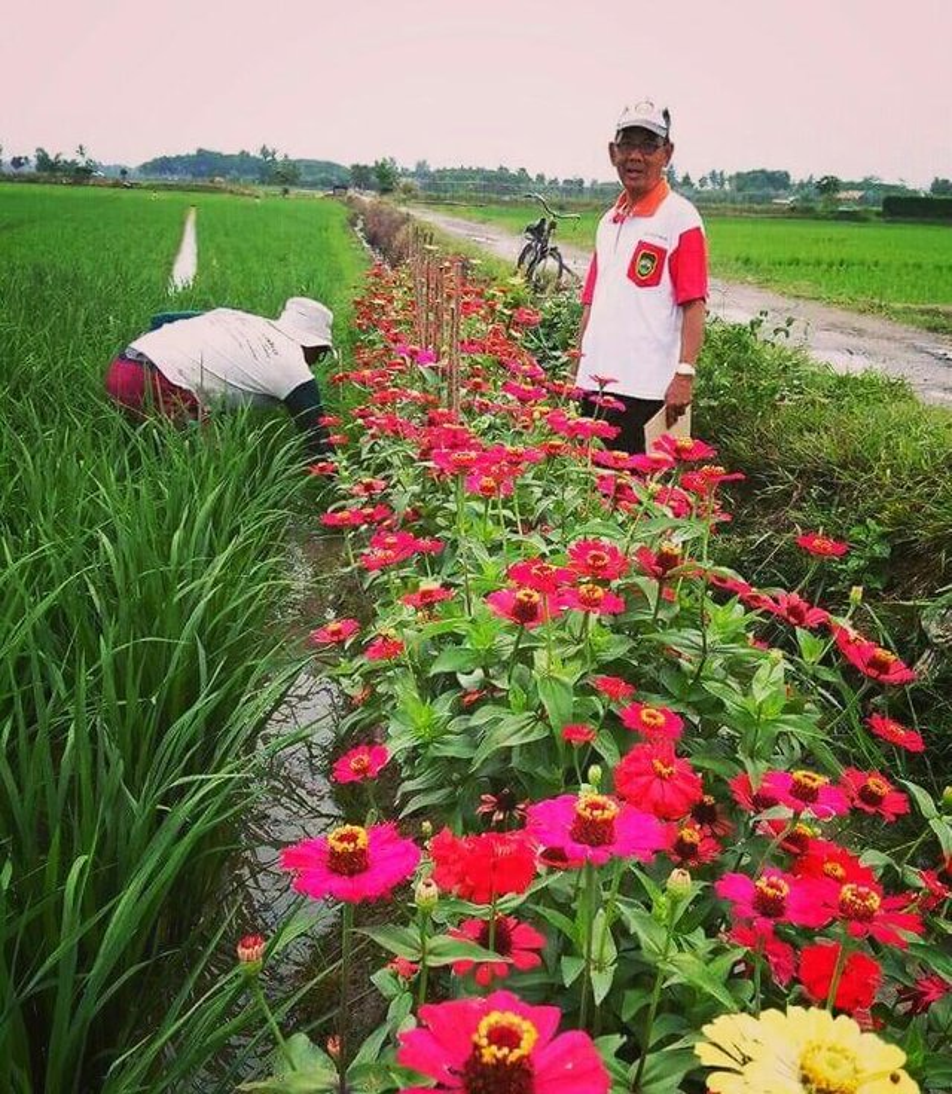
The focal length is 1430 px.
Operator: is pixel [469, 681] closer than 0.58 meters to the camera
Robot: No
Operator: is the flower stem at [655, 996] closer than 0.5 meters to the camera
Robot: No
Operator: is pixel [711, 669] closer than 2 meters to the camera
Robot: Yes
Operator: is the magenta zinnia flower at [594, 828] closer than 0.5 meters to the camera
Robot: No
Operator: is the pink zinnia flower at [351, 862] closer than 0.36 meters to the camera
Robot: No
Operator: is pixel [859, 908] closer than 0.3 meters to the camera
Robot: No
